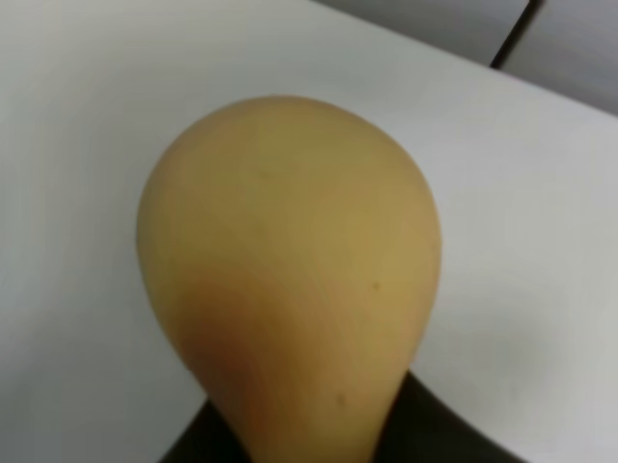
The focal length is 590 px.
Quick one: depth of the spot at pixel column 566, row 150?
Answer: Somewhere near 184 mm.
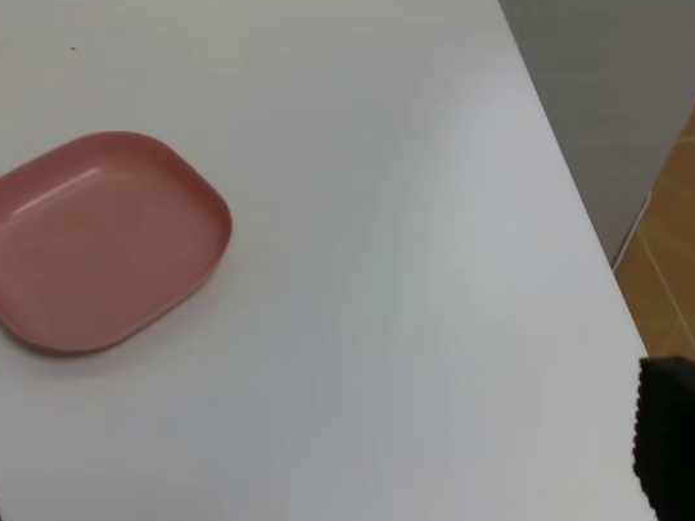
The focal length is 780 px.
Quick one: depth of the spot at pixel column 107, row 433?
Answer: Somewhere near 393 mm.
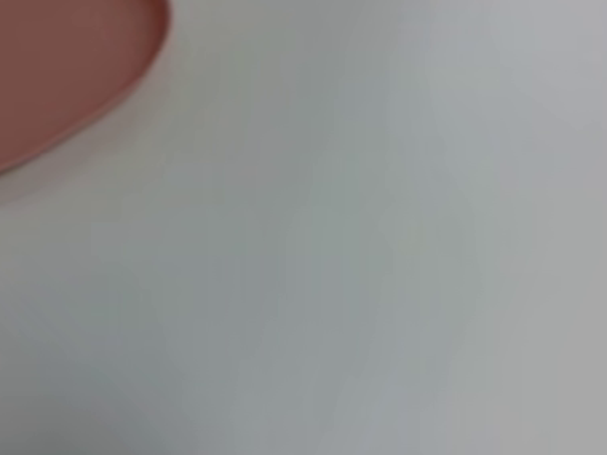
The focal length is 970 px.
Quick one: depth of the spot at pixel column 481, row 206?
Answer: Somewhere near 406 mm.
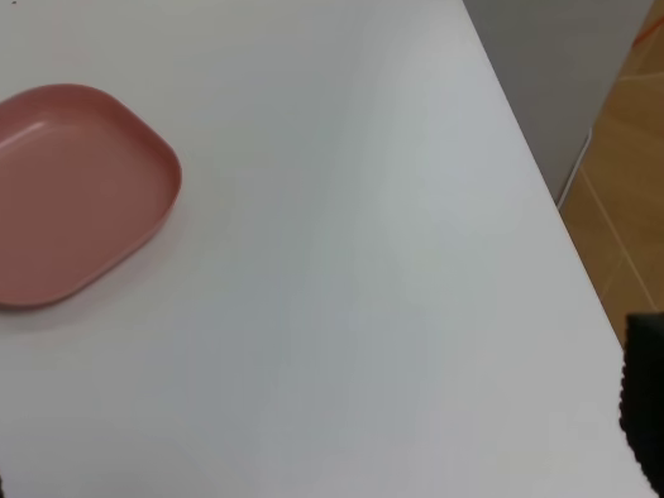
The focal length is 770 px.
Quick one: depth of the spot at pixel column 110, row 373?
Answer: Somewhere near 396 mm.
